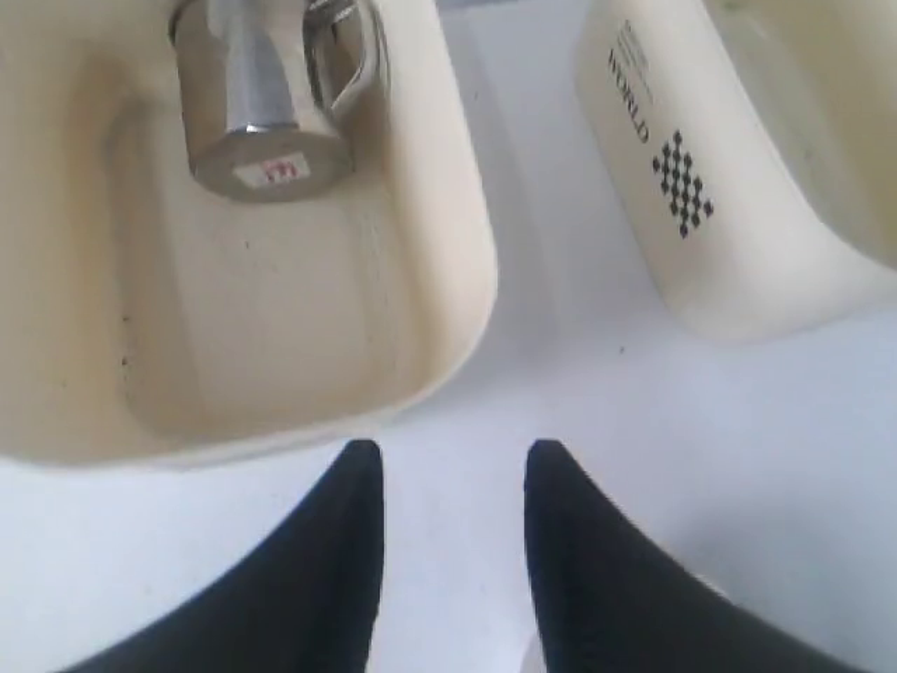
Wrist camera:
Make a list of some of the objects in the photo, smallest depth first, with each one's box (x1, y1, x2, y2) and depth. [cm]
- beige plastic bin: [577, 0, 897, 342]; 28.2 cm
- stainless steel mug: [172, 0, 381, 203]; 31.7 cm
- beige plastic bin: [0, 0, 498, 464]; 36.0 cm

